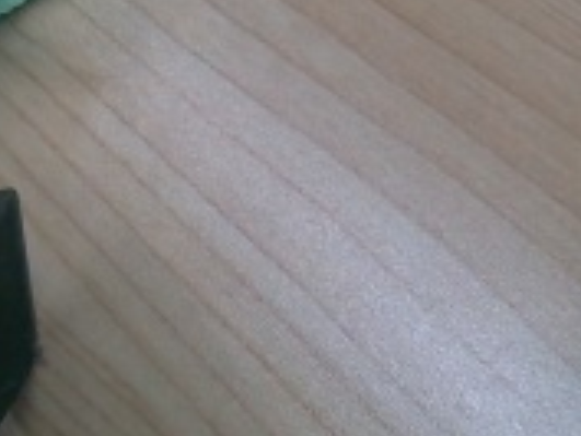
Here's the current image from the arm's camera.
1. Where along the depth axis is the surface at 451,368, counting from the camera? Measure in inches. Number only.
3.8
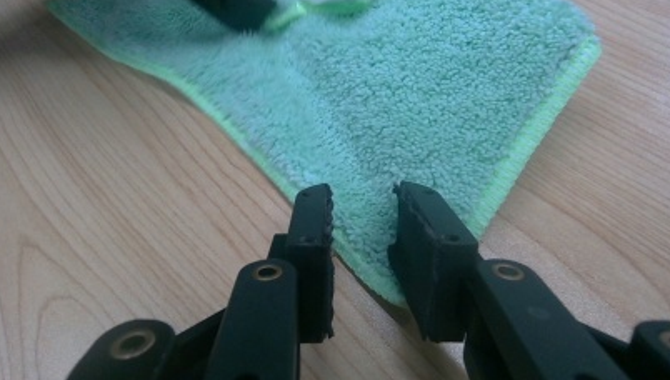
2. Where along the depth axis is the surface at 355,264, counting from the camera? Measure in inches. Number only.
3.7
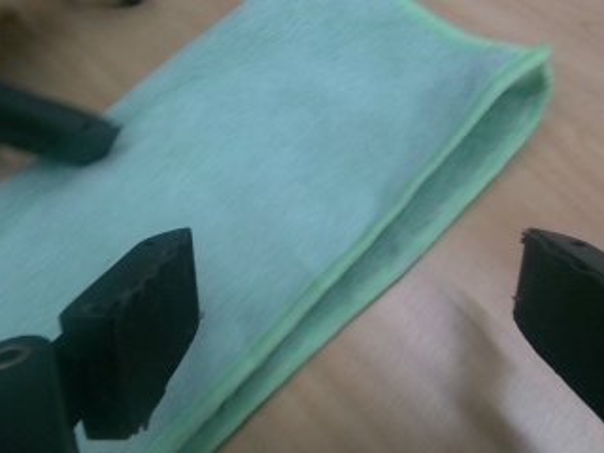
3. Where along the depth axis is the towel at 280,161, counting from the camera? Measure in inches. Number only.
5.9
